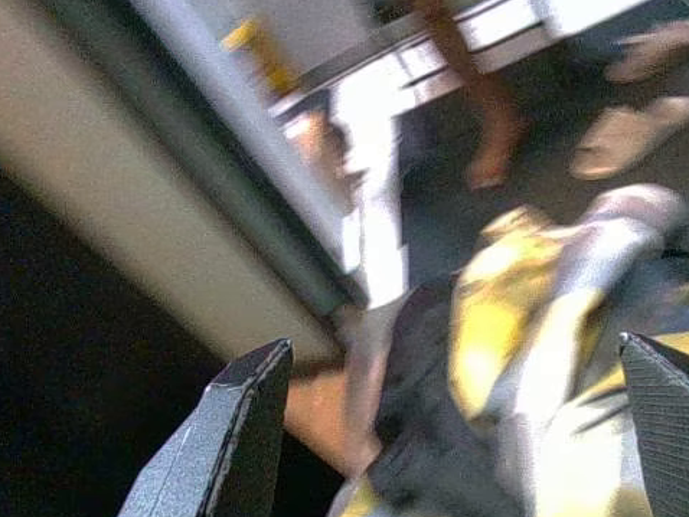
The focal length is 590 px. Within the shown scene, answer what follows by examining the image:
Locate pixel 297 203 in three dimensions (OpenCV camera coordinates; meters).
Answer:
(-0.087, -0.103, 1.143)

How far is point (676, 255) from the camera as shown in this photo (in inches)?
13.55

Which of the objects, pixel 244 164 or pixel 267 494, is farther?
pixel 244 164

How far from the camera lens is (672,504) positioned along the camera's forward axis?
0.087 meters

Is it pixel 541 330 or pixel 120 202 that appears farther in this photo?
pixel 120 202

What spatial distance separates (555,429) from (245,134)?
2.995 ft

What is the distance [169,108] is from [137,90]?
57 millimetres

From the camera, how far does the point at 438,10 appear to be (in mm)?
1247

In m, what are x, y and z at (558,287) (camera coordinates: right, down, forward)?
(0.110, 0.015, 0.295)

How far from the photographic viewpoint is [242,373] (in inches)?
3.81

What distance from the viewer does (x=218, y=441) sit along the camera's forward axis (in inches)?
3.13

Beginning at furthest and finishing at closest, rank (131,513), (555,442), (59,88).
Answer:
1. (59,88)
2. (555,442)
3. (131,513)

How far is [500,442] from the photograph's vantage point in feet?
0.819

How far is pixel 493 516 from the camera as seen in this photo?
25.0cm

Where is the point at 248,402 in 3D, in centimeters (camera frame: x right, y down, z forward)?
(-1.4, 2.1, 8.8)

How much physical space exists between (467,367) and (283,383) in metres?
0.195

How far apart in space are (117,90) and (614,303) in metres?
0.770

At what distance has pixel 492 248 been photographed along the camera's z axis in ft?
1.187

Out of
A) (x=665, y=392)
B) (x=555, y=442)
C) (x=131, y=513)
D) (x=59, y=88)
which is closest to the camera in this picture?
(x=131, y=513)

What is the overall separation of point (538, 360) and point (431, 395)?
7.9cm

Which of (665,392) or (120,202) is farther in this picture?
(120,202)

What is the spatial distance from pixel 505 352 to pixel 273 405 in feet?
0.670

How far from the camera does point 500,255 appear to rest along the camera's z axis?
1.156 feet
